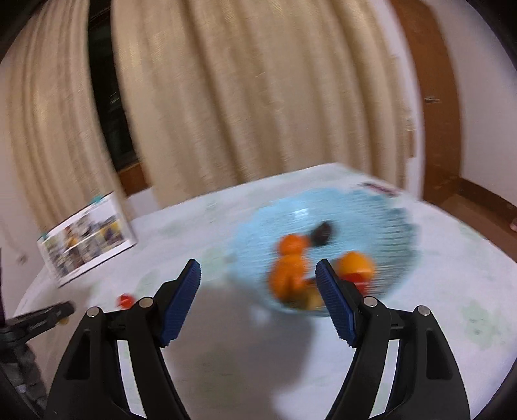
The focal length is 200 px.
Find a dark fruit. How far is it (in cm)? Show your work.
Position in the image: (320, 236)
Endpoints: (311, 244), (331, 226)
Size in the image = √((331 - 311)² + (244 - 226)²) = 27 px
True size ≈ 3.6 cm
Depth = focal length × true size / size in the image = 200 × 3.6 / 27 = 26.7 cm
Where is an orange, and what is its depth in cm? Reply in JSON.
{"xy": [352, 263], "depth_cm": 17.7}
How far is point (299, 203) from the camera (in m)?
0.301
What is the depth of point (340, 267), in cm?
18.6
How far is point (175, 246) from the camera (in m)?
0.365
